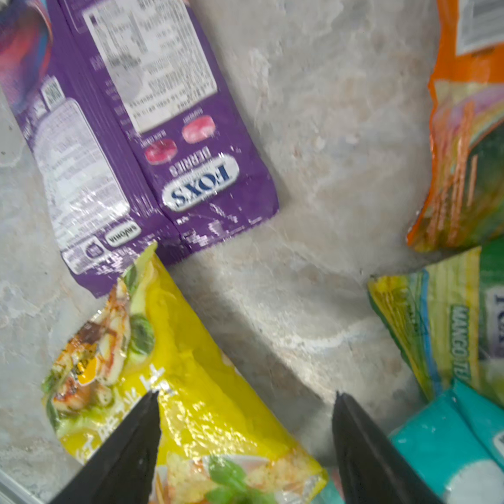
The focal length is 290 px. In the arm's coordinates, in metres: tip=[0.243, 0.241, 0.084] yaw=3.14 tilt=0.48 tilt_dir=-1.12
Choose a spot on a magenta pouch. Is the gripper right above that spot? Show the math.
Magenta pouch: pixel (152, 168)
Spot straight below the gripper: (281, 335)
Offset right in the image ≈ -0.069 m
Offset up in the image ≈ 0.087 m
Image right, in the arm's axes = (cos(yaw), sin(yaw)) = (cos(3.14), sin(3.14)) = (-1.000, 0.002)
Image up, in the arm's axes = (-sin(yaw), cos(yaw)) = (-0.002, -1.000)
Move = offset right × image right + offset up × image up = -0.069 × (-1.000, 0.002) + 0.087 × (-0.002, -1.000) = (0.069, -0.087) m
New position = tip + move = (0.243, 0.241) + (0.069, -0.087) = (0.312, 0.154) m
Distance to move = √(0.069² + (-0.087)²) = 0.111 m
Lined up (within 0.02 m)? 0.111 ≥ 0.02, so no
